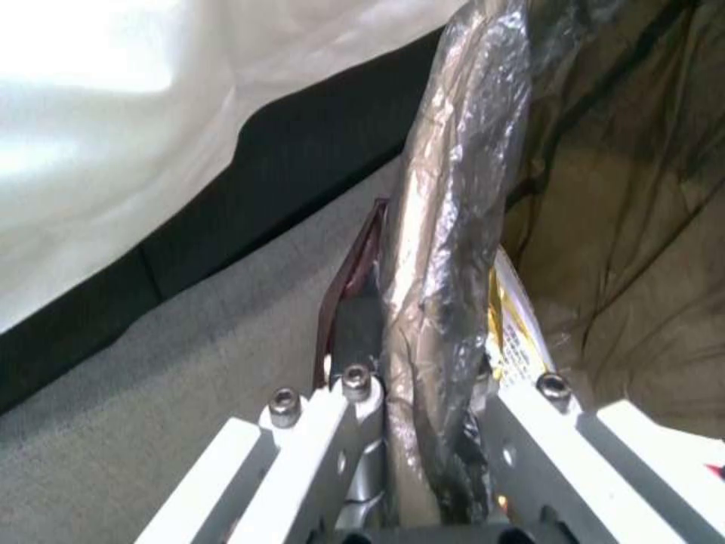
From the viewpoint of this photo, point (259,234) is 30.5 cm away.
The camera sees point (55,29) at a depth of 10.5 cm.
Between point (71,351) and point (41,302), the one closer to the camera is point (41,302).
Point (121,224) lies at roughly 16.2 cm from the camera.
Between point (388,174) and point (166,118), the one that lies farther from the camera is point (388,174).
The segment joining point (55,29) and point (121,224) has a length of 7.0 cm.
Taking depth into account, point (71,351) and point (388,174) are 28.6 cm apart.
